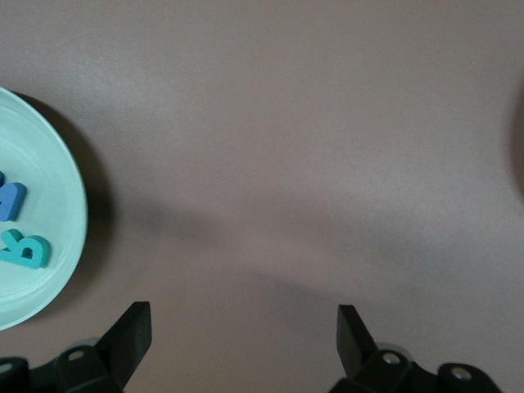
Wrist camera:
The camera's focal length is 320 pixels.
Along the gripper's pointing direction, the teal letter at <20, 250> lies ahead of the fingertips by 9.1 cm.
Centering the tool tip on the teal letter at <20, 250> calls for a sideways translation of 18.7 cm to the left.
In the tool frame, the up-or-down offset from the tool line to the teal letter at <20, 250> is 1.4 cm up.
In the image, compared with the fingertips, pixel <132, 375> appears lower.
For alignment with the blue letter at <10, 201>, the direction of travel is left.
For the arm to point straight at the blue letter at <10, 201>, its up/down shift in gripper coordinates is 5.4 cm up.
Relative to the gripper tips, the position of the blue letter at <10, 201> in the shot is higher.
